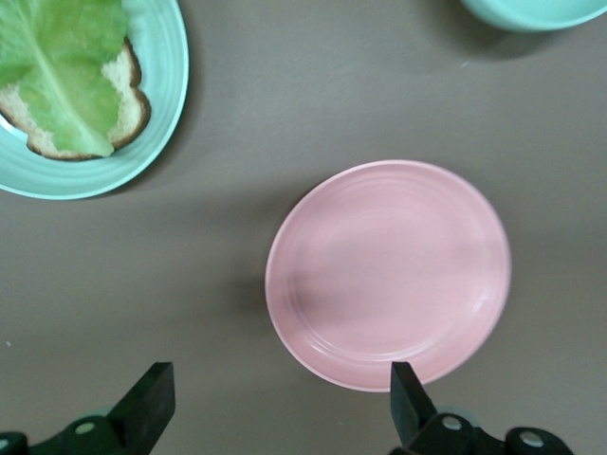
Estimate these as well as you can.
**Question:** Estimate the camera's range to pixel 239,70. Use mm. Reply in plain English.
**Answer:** The camera sees pixel 239,70 at a depth of 277 mm.

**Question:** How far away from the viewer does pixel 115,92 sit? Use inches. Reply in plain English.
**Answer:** The camera is separated from pixel 115,92 by 10.1 in.

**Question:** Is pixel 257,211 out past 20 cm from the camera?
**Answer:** yes

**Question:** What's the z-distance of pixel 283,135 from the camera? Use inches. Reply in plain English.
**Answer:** Along the camera's viewing axis, pixel 283,135 is 11.4 in out.

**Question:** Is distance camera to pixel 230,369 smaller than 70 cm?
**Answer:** yes

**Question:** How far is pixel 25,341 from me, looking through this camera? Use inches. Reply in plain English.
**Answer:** The distance between the lens and pixel 25,341 is 12.5 in.

